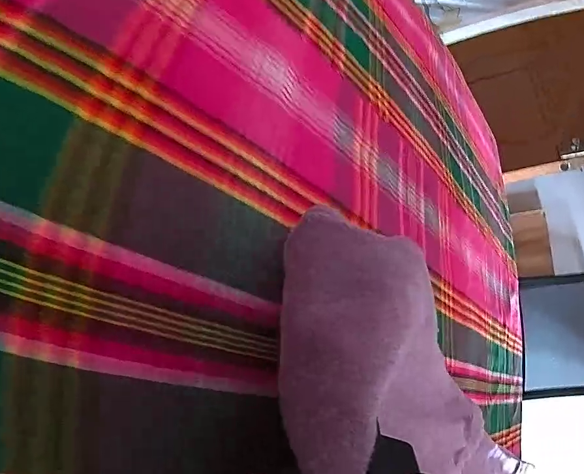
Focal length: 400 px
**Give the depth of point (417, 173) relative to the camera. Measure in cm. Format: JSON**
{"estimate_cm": 32.2}

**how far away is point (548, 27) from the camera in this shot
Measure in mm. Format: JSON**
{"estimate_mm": 1377}

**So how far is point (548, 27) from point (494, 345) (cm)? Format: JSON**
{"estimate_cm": 172.1}

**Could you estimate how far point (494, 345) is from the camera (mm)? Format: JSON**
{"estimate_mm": 426}

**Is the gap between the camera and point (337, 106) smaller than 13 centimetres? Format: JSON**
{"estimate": false}

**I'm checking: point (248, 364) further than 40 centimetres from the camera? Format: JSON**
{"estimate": false}

